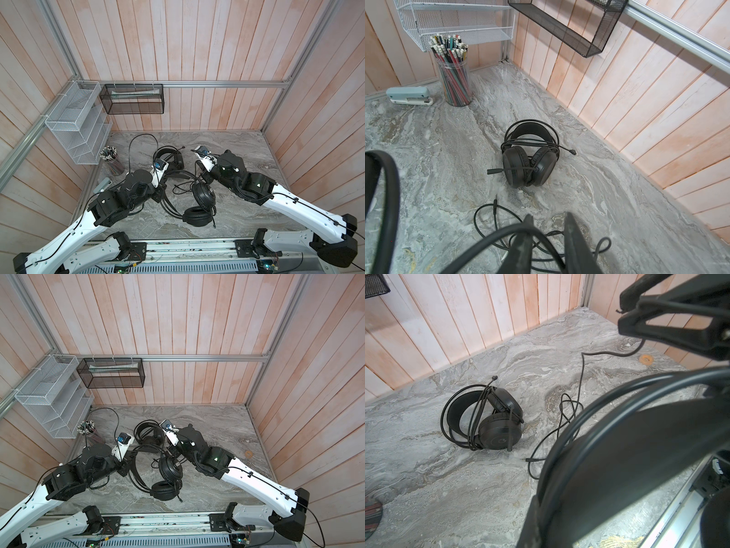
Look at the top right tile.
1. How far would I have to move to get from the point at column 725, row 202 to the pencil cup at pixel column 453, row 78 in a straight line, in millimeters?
Roughly 919 mm.
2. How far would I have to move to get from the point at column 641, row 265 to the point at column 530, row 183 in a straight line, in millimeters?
Roughly 353 mm.
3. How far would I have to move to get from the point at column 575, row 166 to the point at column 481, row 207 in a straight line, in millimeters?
Roughly 298 mm.
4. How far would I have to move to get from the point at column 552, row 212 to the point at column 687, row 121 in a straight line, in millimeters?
Roughly 473 mm.
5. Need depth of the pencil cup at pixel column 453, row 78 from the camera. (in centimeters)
Roughly 45.2 cm.
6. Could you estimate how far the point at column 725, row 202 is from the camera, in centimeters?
Roughly 48.9 cm.
